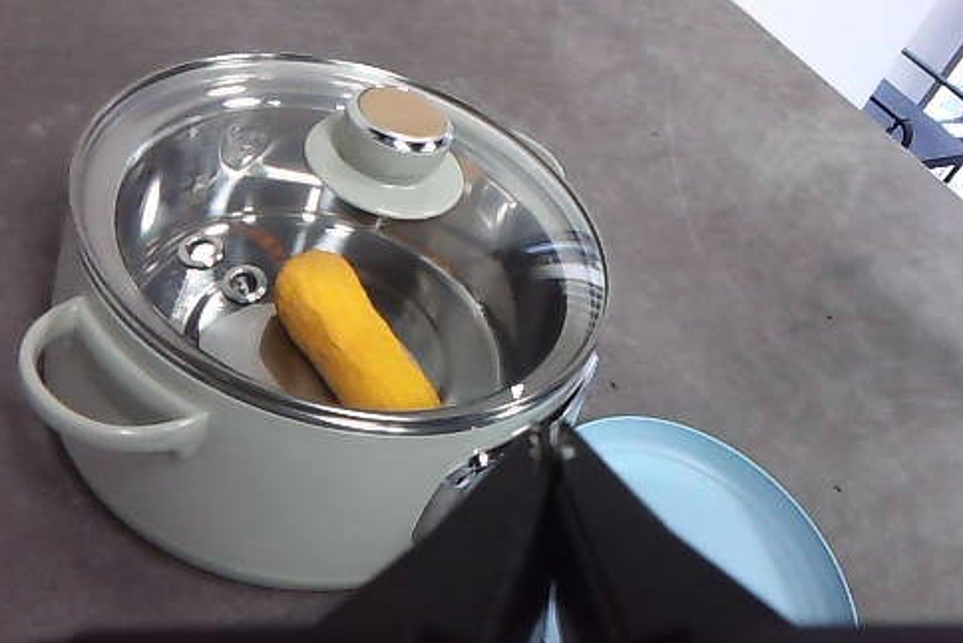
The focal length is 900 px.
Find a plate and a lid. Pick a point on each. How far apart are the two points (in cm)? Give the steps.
Plate: pixel (705, 488), depth ≈ 54.7 cm
Lid: pixel (231, 164), depth ≈ 44.7 cm
Gap in the image plane ≈ 31.1 cm
Depth gap = 54.7 - 44.7 = 10.0 cm
Distance = sqrt(gap in the image plane^2 + depth gap^2) = sqrt(31.1^2 + 10.0^2) = 32.7 cm
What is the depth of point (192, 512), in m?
0.360
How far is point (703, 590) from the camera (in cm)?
8.4
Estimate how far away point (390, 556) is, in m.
0.383
